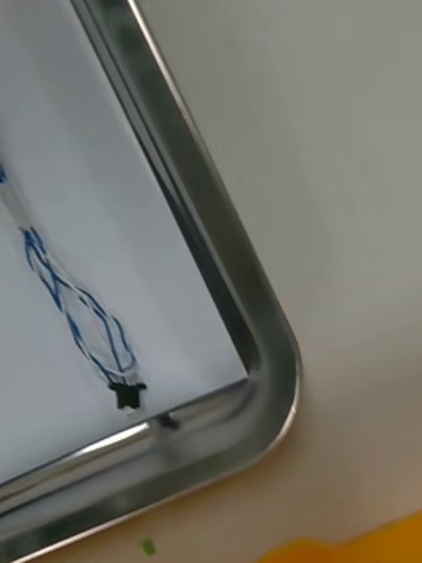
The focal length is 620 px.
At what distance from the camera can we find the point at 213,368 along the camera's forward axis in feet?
0.810

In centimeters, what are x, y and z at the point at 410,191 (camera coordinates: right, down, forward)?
(7.5, -3.4, 23.6)

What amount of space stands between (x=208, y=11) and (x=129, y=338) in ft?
0.408

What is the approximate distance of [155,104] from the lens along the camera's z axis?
23.9 centimetres

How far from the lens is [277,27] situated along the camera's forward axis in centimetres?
23.6

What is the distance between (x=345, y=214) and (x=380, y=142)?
0.029m

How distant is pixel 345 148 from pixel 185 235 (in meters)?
0.068

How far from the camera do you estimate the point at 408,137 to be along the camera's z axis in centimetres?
23.4

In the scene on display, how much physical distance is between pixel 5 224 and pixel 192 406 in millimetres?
102

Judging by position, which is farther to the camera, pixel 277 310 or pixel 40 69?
pixel 40 69

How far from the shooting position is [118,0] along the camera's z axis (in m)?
0.239

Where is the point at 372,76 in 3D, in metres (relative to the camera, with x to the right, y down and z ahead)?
(0.059, -0.074, 0.234)

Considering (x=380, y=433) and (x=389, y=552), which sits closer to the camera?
(x=389, y=552)

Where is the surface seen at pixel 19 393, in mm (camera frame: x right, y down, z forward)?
(-79, 47, 260)

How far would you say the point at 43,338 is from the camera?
0.256m

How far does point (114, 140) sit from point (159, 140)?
18 mm

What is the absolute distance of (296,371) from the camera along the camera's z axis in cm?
21.5

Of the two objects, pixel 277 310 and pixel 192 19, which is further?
pixel 192 19

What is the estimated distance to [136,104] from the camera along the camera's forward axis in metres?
0.241

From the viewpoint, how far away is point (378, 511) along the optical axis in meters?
0.250

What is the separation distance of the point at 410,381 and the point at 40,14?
19.5cm
